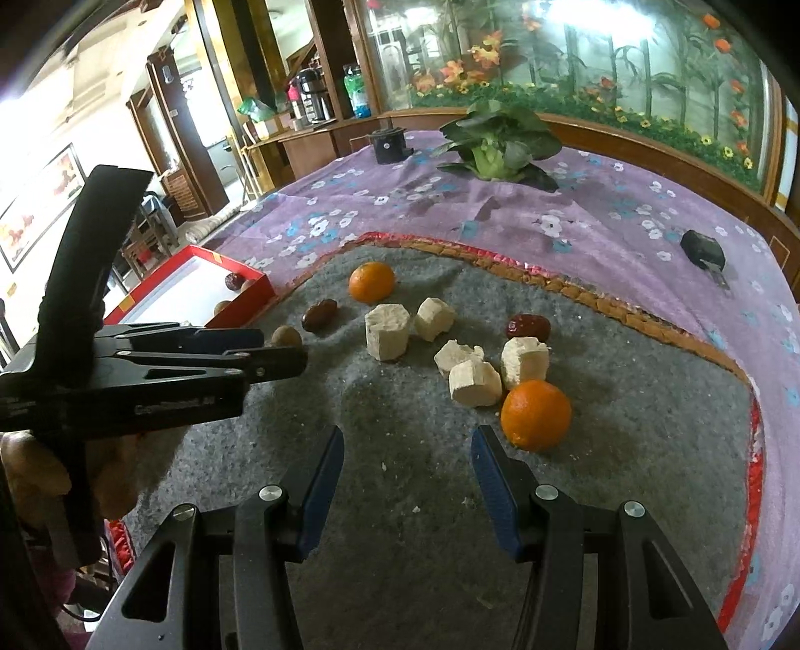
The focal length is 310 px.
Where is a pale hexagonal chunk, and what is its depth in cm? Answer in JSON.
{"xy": [387, 321], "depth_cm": 17.8}
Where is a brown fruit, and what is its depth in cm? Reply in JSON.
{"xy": [523, 323], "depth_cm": 17.3}
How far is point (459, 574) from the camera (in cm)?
11.1
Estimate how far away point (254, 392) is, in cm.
19.1
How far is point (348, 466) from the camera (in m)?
0.152
